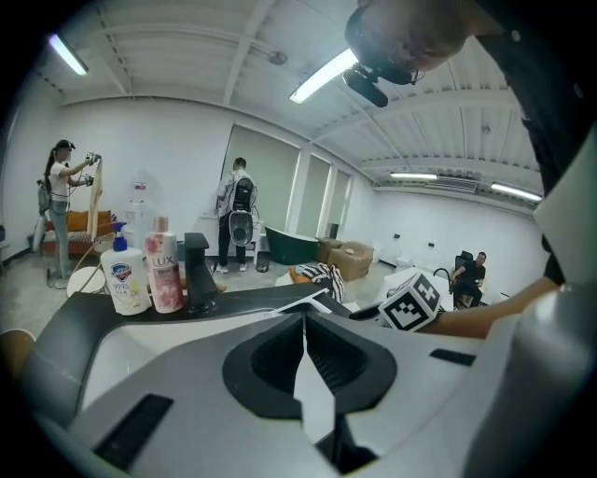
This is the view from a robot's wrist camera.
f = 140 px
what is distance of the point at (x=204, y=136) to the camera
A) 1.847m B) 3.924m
A)
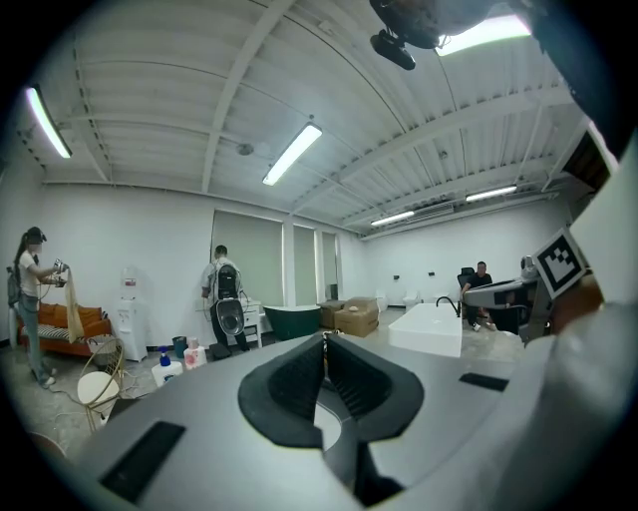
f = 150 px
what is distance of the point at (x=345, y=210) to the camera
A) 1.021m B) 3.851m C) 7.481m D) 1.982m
B)
